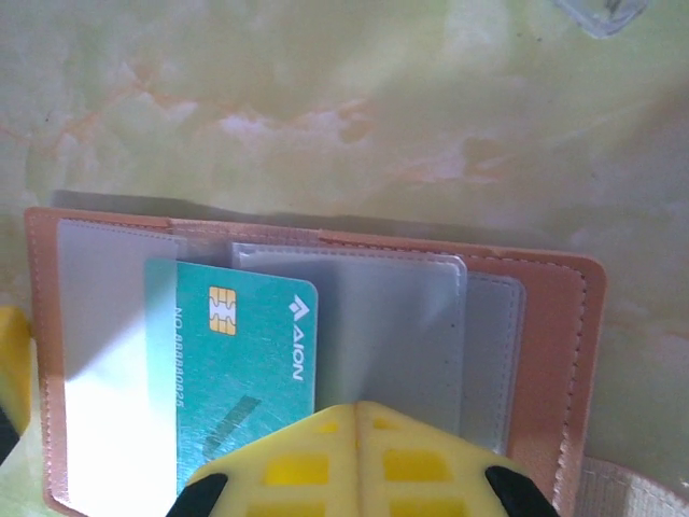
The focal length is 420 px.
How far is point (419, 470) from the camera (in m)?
0.072
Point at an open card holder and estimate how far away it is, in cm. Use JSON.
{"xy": [554, 357], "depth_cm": 8.4}
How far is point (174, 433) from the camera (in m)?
0.122
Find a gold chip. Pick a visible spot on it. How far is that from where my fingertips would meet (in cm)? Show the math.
Where the fingertips would meet: at (355, 423), depth ~ 9.3 cm
Gold chip: at (223, 312), depth ~ 10.8 cm
Ahead = object depth - fingertip depth = 10.8 - 9.3 = 1.5 cm
Right of the fingertips ~ -3.4 cm
Down from the fingertips ~ -2.3 cm
Straight-line distance = sqrt(ahead**2 + right**2 + down**2) = sqrt(1.5**2 + (-3.4)**2 + (-2.3)**2) = 4.4 cm
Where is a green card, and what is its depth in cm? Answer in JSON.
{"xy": [242, 372], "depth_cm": 10.8}
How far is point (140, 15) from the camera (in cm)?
11.7
